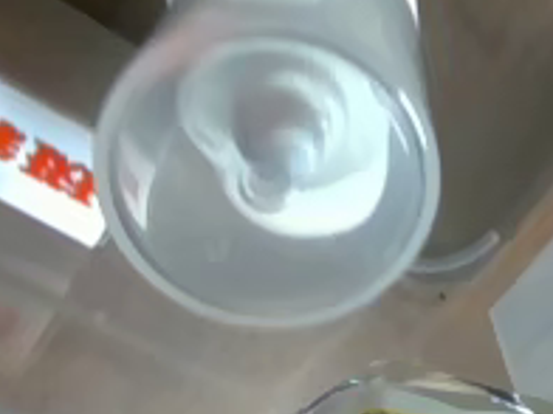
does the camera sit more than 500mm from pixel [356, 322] No
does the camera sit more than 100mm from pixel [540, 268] Yes
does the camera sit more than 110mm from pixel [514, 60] Yes
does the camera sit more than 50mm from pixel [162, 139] Yes
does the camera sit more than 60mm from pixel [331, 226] Yes
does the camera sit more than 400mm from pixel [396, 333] No
